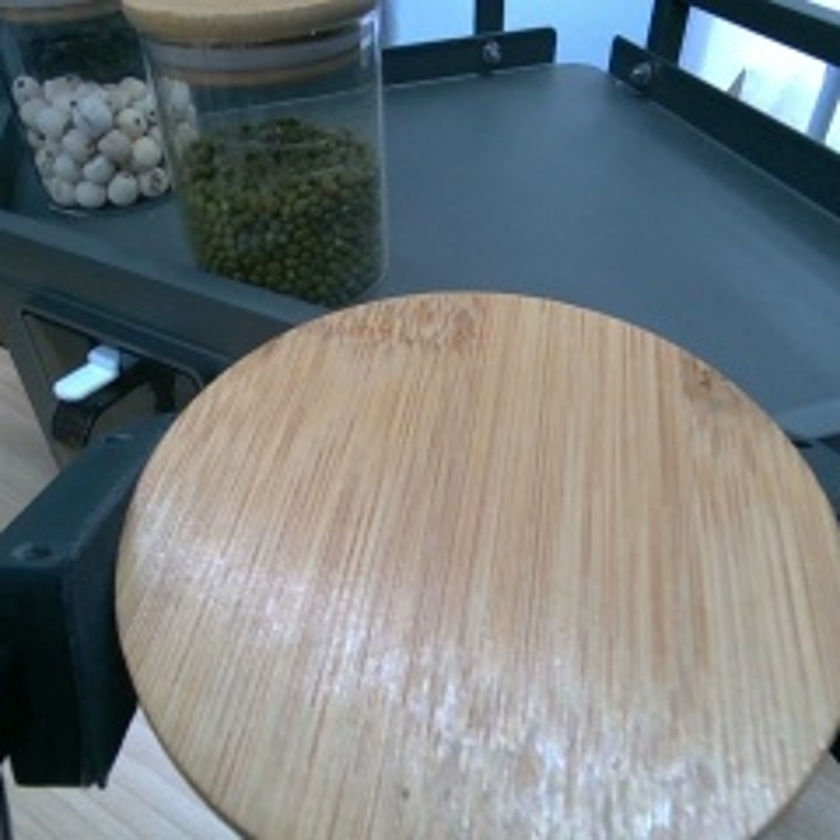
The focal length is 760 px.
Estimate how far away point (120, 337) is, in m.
0.235
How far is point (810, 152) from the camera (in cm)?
26.7
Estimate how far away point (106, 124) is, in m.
0.272
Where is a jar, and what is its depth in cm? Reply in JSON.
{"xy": [267, 75], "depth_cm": 18.3}
